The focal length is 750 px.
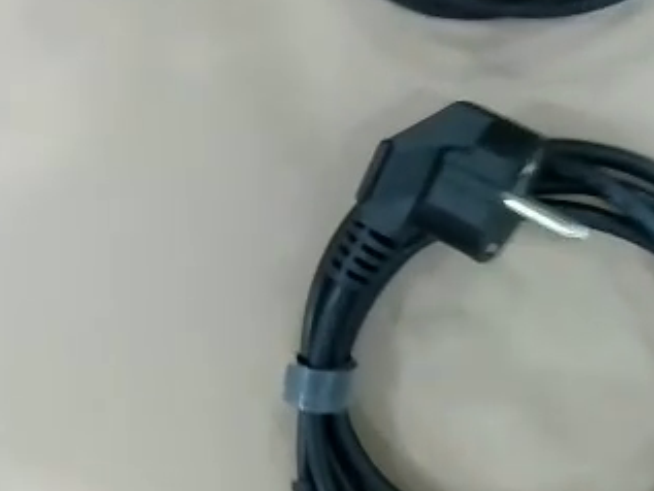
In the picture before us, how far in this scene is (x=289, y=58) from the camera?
225 millimetres

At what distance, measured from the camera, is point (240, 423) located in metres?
0.24

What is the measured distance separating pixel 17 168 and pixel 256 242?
9.2cm

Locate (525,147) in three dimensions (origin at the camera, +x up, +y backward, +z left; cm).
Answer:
(2.5, -18.2, -4.9)

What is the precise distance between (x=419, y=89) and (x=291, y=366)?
0.293 ft

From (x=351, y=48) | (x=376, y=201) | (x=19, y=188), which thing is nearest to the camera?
(x=376, y=201)

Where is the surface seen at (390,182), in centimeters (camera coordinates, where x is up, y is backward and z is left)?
(1.6, -19.4, -1.6)

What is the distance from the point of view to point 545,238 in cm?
21.5

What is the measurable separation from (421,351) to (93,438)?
12.3cm

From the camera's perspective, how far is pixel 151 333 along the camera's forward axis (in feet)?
0.80

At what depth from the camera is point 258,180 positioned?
23.1cm

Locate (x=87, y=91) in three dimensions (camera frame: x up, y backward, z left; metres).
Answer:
(0.052, -0.240, 0.080)

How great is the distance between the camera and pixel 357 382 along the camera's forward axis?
0.23m

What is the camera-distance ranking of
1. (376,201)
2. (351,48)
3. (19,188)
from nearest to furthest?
1. (376,201)
2. (351,48)
3. (19,188)

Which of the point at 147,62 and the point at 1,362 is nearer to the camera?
the point at 147,62

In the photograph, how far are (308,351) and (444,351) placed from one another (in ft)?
0.14

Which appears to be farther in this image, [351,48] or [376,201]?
[351,48]

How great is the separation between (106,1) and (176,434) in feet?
0.48

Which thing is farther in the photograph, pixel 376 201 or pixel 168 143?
pixel 168 143

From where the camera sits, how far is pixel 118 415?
0.826 feet

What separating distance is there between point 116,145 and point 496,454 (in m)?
0.16

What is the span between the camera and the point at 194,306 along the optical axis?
0.24 meters

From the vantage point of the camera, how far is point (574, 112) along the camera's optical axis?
209 millimetres
